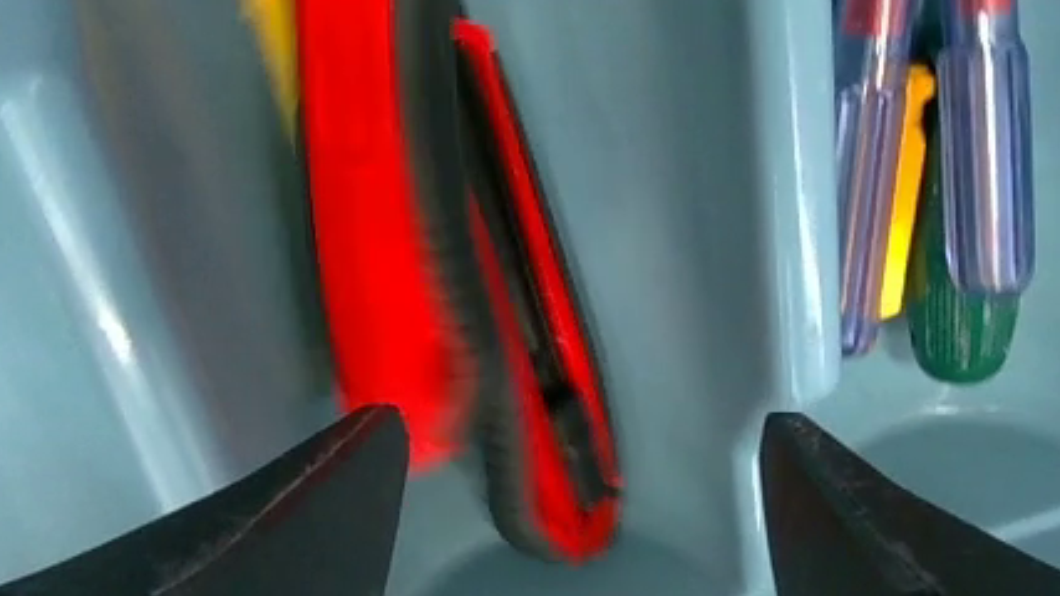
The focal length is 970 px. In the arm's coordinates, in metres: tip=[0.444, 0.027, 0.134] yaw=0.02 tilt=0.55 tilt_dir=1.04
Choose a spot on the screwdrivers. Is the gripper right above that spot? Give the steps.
Screwdrivers: pixel (984, 130)
Where the gripper would land: (499, 277)
Offset right in the picture ≈ 0.118 m
Offset up in the picture ≈ 0.024 m
Picture right, in the arm's axes = (cos(yaw), sin(yaw)) = (cos(0.02), sin(0.02)) = (1.000, 0.020)
Picture up, in the arm's axes = (-sin(yaw), cos(yaw)) = (-0.020, 1.000)
Move = offset right × picture right + offset up × picture up = 0.118 × (1.000, 0.020) + 0.024 × (-0.020, 1.000) = (0.118, 0.026) m
Goal = tip + move = (0.444, 0.027) + (0.118, 0.026) = (0.562, 0.053) m
Distance to move = √(0.118² + 0.026²) = 0.121 m
Lined up (within 0.02 m)? 0.121 ≥ 0.02, so no
